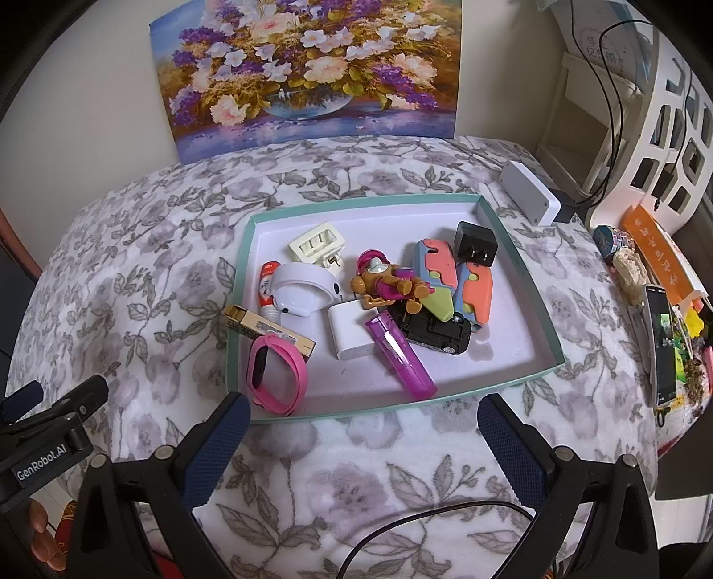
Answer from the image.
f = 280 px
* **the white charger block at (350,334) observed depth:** 21.8cm
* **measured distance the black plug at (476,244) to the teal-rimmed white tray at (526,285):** 7.2cm
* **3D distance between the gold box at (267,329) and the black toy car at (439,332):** 14.1cm
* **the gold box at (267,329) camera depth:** 21.4cm
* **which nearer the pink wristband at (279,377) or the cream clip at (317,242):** the pink wristband
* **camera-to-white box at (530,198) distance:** 31.4cm
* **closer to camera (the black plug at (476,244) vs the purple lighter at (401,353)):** the purple lighter
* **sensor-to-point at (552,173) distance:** 44.7cm
